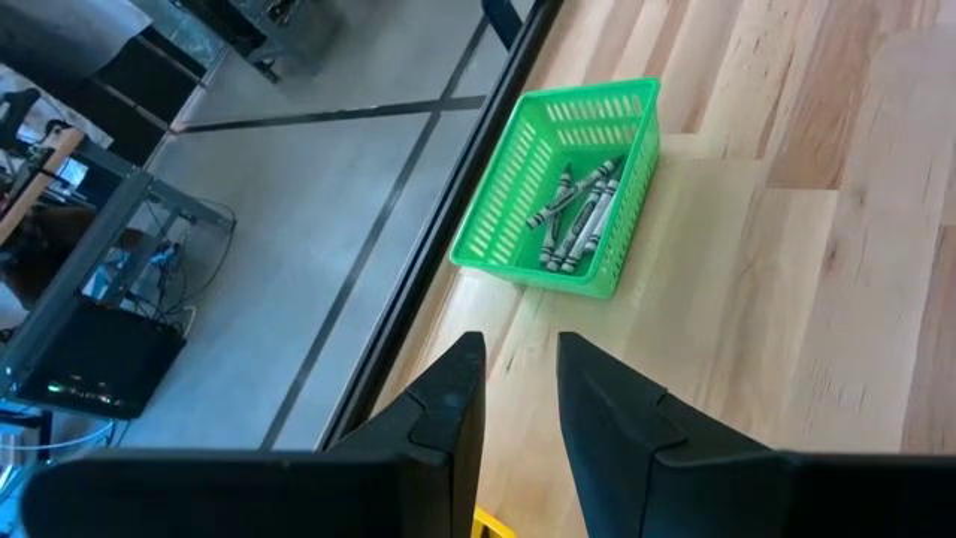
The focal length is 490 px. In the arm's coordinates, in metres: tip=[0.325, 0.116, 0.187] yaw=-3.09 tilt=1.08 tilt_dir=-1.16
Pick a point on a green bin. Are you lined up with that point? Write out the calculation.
Green bin: pixel (560, 189)
Going straight down, the gripper lands at: (711, 499)
Offset right in the image ≈ -0.049 m
Offset up in the image ≈ 0.224 m
Image right, in the arm's axes = (cos(yaw), sin(yaw)) = (cos(-3.09), sin(-3.09)) = (-0.999, -0.052)
Image up, in the arm's axes = (-sin(yaw), cos(yaw)) = (0.052, -0.999)
Move = offset right * image right + offset up * image up = -0.049 * (-0.999, -0.052) + 0.224 * (0.052, -0.999) = (0.061, -0.221) m
New position = tip + move = (0.325, 0.116) + (0.061, -0.221) = (0.386, -0.105) m
Distance to move = sqrt(0.061^2 + (-0.221)^2) = 0.229 m
Lined up (within 0.02 m)? 0.229 >= 0.02, so no
